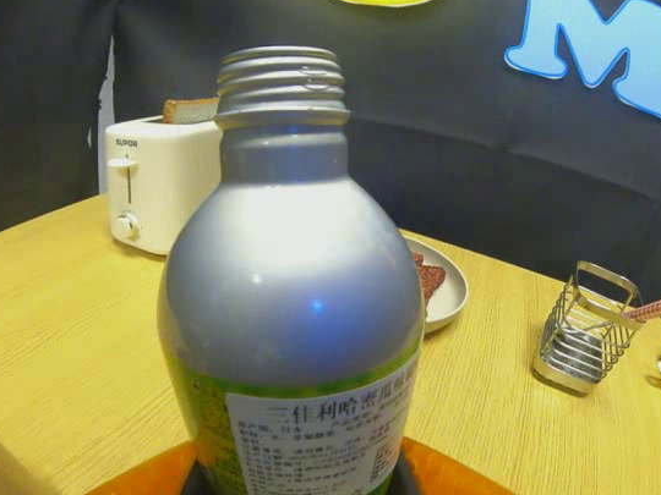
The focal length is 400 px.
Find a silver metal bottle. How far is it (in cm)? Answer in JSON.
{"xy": [289, 308], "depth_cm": 7.1}
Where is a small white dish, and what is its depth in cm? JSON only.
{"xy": [447, 302], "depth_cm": 37.5}
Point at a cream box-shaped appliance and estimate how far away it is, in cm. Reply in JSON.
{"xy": [164, 155], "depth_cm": 37.6}
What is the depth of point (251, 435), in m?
0.081
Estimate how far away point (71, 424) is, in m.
0.237
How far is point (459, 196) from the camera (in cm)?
61.8
